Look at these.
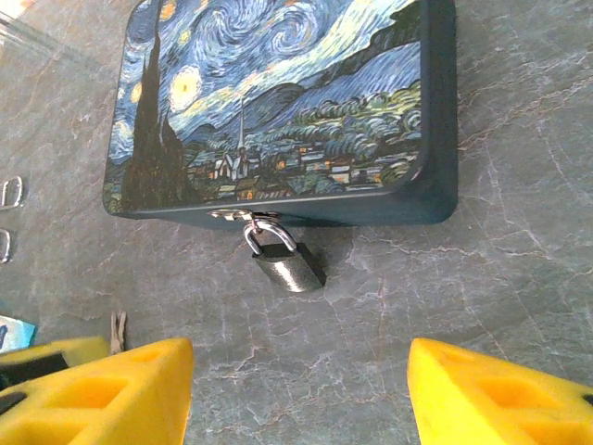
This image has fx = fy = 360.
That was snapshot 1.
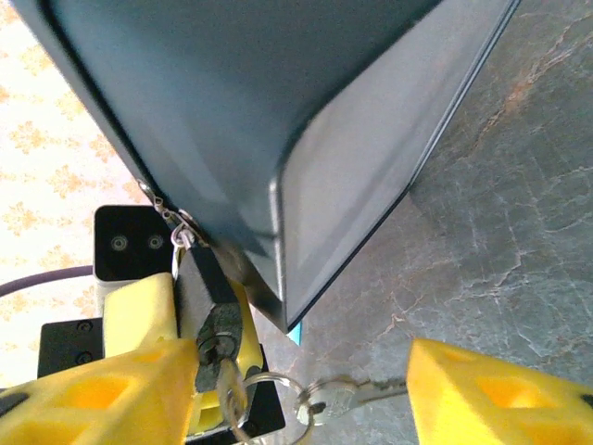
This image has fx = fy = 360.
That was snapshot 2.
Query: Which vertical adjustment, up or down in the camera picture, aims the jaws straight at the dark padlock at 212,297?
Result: up
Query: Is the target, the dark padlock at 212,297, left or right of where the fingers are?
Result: left
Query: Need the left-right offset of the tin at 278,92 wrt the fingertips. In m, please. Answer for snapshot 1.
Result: 0.009 left
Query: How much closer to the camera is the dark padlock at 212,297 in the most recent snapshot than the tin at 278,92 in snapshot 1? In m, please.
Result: 0.047
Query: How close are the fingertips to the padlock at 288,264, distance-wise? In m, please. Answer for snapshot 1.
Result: 0.091
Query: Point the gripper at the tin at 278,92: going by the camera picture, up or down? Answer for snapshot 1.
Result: up
